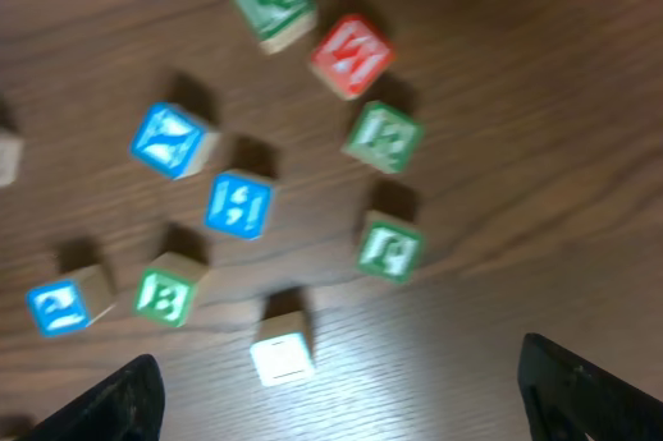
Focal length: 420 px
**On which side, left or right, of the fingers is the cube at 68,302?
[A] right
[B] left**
B

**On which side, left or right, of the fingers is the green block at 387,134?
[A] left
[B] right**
B

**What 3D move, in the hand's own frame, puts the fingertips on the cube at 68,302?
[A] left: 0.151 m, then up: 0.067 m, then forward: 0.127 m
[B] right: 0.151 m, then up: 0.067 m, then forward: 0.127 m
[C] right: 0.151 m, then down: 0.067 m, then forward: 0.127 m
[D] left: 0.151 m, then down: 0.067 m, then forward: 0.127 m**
D

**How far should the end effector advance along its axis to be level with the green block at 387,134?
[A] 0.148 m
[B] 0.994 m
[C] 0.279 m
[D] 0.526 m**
A

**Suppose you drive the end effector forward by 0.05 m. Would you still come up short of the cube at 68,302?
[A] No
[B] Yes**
B

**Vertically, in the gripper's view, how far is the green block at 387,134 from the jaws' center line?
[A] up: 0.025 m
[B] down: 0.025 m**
A

